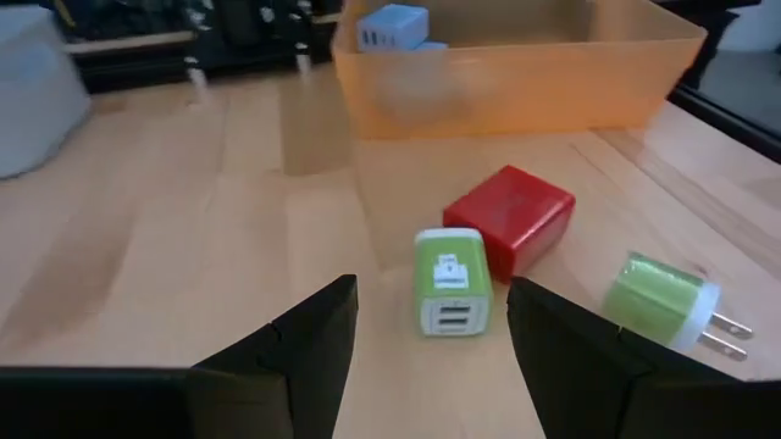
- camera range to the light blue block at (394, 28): 33.8 cm
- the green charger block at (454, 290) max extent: 4.8 cm
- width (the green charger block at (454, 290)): 3.2 cm
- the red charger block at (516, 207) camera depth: 20.1 cm
